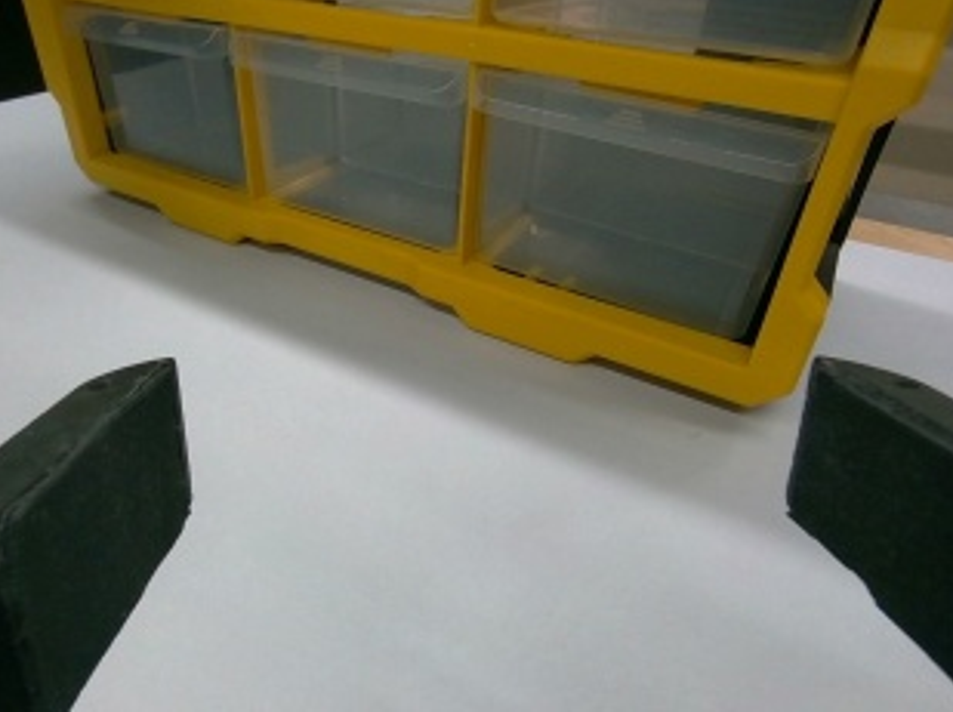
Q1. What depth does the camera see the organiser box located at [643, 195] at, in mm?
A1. Roughly 241 mm.

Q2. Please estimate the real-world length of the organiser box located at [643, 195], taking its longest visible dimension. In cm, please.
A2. Roughly 11.1 cm.

